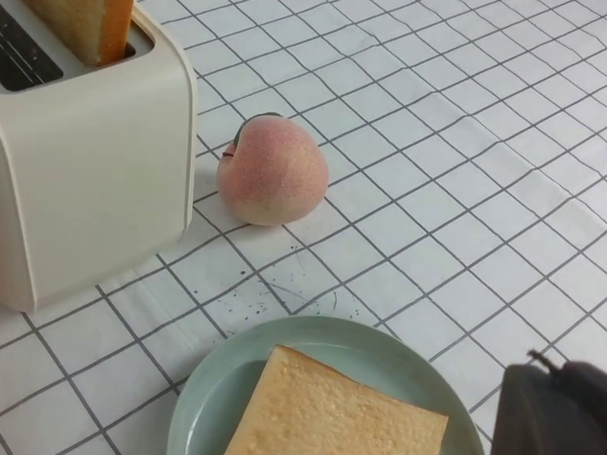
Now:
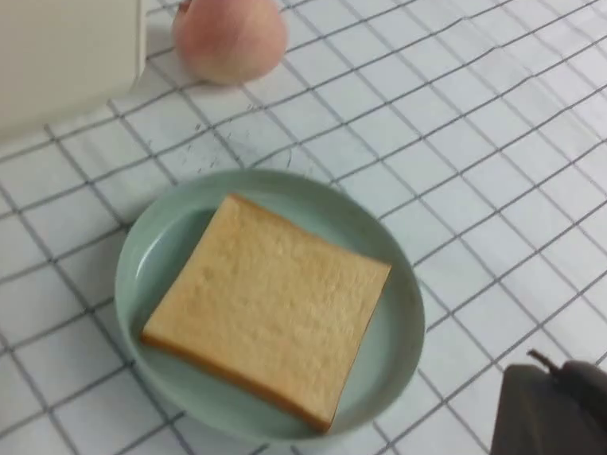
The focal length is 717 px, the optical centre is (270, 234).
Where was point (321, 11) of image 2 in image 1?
[358, 143]
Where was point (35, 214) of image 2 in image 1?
[85, 378]
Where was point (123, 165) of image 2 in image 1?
[172, 318]
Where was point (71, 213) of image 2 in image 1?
[120, 373]
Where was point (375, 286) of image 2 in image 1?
[434, 440]
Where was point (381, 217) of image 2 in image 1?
[432, 359]
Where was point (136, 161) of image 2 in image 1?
[184, 313]
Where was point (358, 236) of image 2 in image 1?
[411, 382]
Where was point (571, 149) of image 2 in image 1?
out of view
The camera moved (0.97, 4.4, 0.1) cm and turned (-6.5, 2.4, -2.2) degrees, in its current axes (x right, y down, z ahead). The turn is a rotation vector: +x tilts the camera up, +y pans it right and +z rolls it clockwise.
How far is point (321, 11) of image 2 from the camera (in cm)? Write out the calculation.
Match in image 1: (358, 143)
Lens distortion: small
Without the rotation = (358, 143) rotated by (6.5, -2.4, 2.2) degrees = (334, 62)
Parallax in y = 62 − 11 = 51 px
Pixels from centre = 62 − 234 = -172 px
Depth = (focal length × move down − pixels from centre × move ahead) / parallax = (717 × 4.4 − (-172) × 0.1) / 51 = (3154.8 − (-17.2)) / 51 = 3172 / 51 = 62.2 cm
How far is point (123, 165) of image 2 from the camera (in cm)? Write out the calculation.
Match in image 1: (172, 318)
Lens distortion: small
Without the rotation = (172, 318) rotated by (6.5, -2.4, 2.2) degrees = (140, 232)
Parallax in y = 232 − 165 = 67 px
Pixels from centre = 232 − 234 = -2 px
Depth = (focal length × move down − pixels from centre × move ahead) / parallax = (717 × 4.4 − (-2) × 0.1) / 67 = (3154.8 − (-0.2)) / 67 = 3155 / 67 = 47.1 cm
